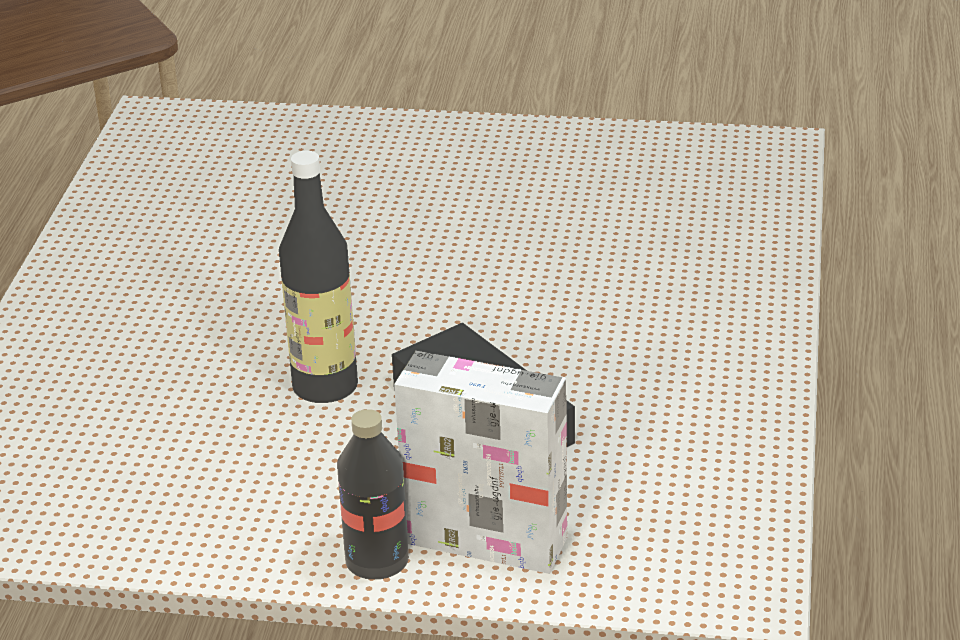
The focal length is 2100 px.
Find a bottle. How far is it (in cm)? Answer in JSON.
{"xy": [317, 293], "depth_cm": 231.1}
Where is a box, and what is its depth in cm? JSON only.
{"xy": [483, 460], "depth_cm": 209.0}
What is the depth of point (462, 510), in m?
2.137
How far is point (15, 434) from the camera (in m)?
2.366
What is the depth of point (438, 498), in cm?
213.9
